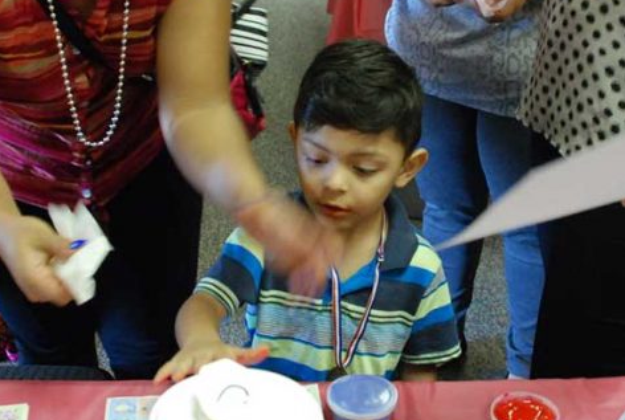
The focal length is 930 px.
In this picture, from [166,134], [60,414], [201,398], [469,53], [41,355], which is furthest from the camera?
[469,53]

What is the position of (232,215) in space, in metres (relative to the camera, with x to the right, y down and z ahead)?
(-0.10, 0.01, 1.17)

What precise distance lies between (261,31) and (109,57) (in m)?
1.37

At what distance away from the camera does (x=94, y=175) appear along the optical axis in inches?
51.2

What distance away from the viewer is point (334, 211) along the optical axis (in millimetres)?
1278

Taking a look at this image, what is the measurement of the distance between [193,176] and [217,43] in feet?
0.59

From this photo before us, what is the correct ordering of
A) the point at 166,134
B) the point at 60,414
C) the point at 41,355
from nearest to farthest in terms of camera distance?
the point at 60,414
the point at 166,134
the point at 41,355

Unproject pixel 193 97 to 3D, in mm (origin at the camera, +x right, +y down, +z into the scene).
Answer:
(-154, -147, 1208)

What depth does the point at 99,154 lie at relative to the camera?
1.29 meters

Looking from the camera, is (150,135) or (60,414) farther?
(150,135)

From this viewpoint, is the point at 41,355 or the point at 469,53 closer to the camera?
the point at 41,355

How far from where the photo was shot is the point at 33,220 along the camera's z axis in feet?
3.30

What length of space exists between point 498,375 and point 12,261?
4.83 feet

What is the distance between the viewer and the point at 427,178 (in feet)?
6.39

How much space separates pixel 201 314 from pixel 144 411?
20 centimetres

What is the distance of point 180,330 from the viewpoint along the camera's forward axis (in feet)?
3.84

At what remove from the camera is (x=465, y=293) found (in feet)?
6.83

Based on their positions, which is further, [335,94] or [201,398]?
[335,94]

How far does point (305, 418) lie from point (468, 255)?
1.38 metres

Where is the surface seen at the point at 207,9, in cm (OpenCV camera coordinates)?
(-14, -26, 120)

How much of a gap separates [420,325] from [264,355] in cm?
29

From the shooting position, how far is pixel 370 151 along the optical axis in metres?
1.27

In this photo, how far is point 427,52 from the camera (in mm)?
1803
